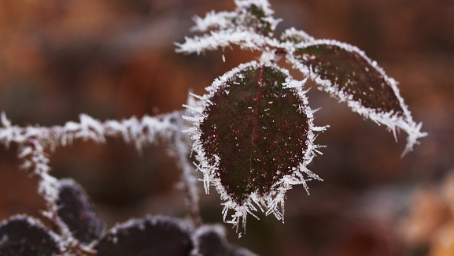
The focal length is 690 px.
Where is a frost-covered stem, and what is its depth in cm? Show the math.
Position in the image: (187, 175)
Edge pixels: (179, 132), (197, 226)
Span in the image = sqrt((197 - 179)**2 + (226 - 132)**2) = 96 px
Real span ~ 2.1 cm
Distance = focal length * real span / span in the image = 690 * 2.1 / 96 = 15.1 cm
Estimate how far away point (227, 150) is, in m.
0.11
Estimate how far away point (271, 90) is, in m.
0.12
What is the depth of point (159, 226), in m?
0.15
